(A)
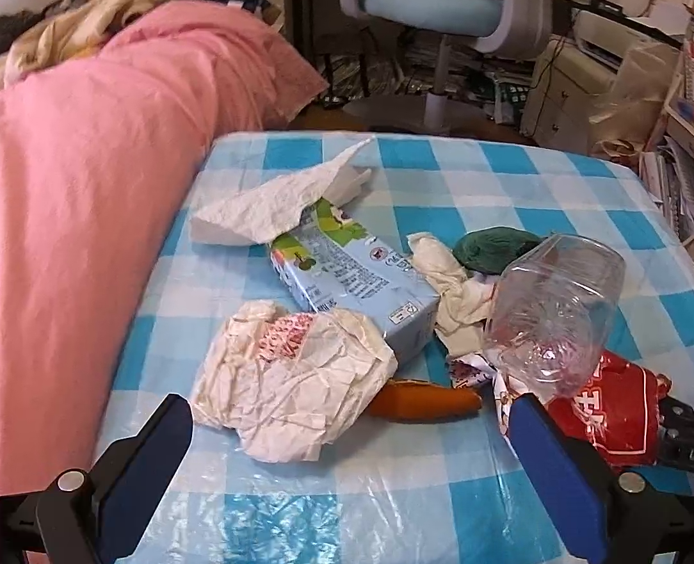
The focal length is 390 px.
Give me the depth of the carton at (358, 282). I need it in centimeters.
21.9 centimeters
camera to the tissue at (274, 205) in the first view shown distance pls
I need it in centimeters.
25.0 centimeters
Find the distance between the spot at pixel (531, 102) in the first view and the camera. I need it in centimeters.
121.3 centimeters
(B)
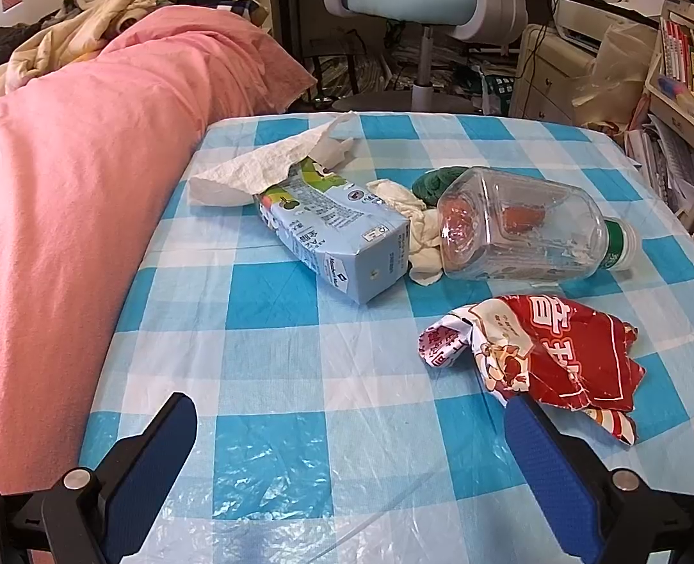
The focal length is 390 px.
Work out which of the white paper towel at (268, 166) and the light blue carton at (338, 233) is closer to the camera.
The light blue carton
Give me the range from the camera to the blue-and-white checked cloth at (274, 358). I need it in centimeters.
21.3 centimeters
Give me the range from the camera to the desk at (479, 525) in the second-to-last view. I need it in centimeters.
16.2 centimeters
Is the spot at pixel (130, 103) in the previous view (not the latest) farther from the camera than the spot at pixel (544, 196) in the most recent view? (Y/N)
Y
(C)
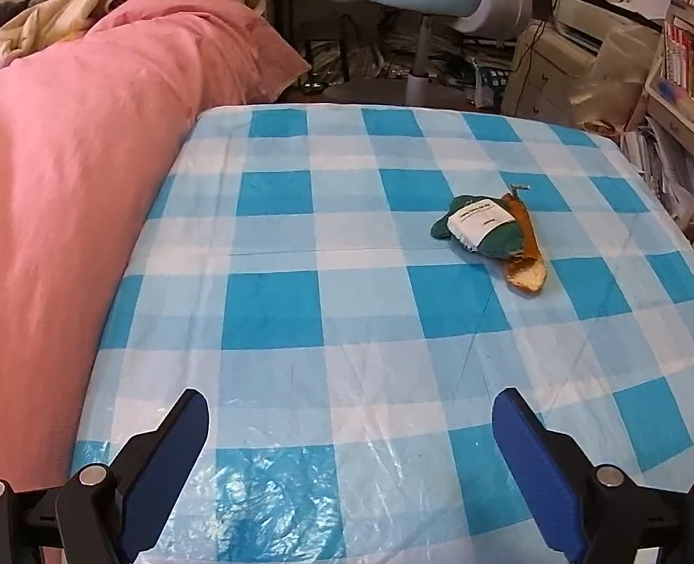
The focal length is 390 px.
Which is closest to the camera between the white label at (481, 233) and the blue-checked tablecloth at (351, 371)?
The blue-checked tablecloth
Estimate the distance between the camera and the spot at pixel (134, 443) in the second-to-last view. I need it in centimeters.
8.1 centimeters
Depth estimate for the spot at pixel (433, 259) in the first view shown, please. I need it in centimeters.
25.5 centimeters
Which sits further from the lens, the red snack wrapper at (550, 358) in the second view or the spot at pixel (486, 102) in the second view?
The spot at pixel (486, 102) in the second view
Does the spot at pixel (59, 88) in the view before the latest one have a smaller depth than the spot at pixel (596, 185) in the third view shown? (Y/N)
N
